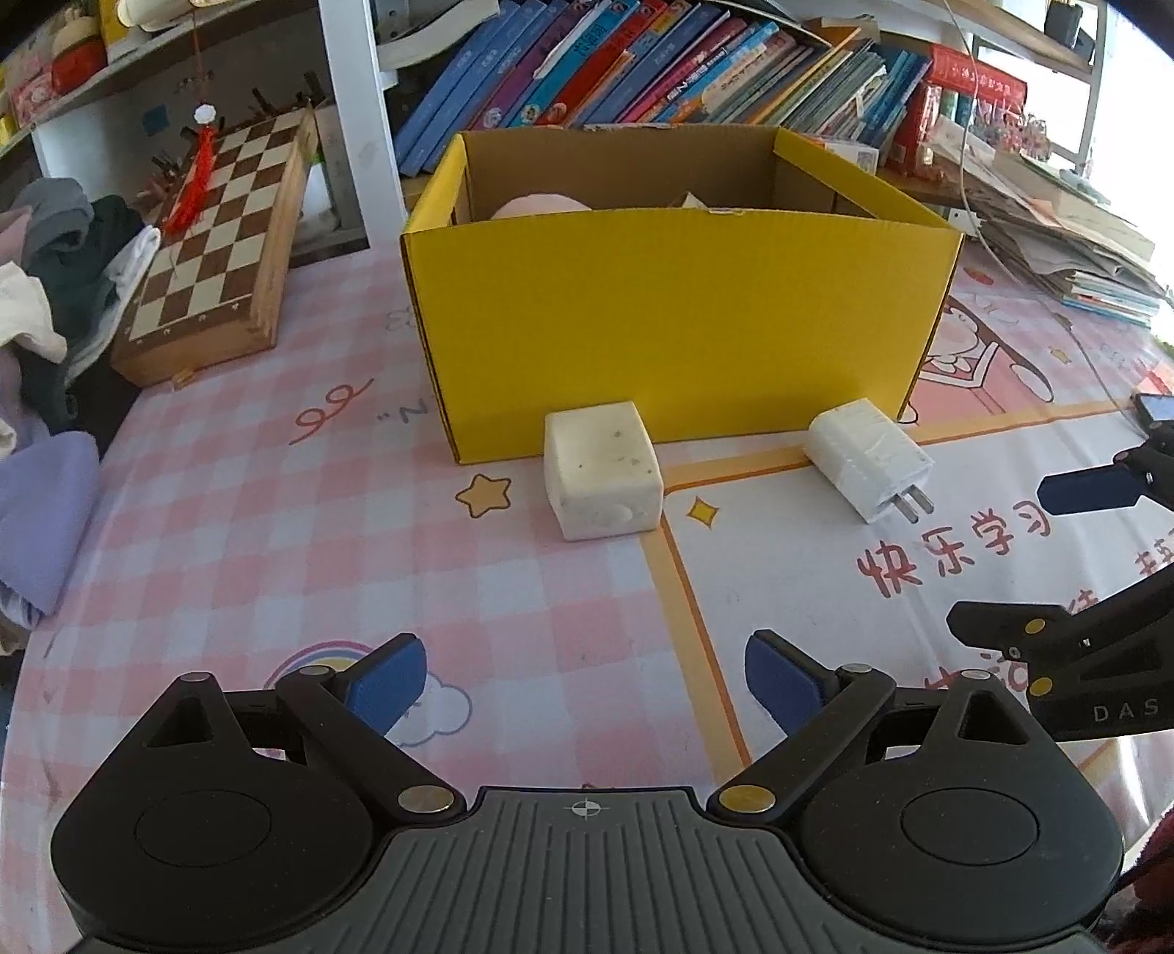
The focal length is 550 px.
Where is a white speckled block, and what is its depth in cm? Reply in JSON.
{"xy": [605, 488], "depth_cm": 20.8}
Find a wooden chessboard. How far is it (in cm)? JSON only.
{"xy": [205, 306], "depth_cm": 30.2}
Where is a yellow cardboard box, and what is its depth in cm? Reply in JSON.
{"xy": [789, 306], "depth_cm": 20.5}
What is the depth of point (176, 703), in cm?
7.1
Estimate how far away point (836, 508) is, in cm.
23.1
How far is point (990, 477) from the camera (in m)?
0.241
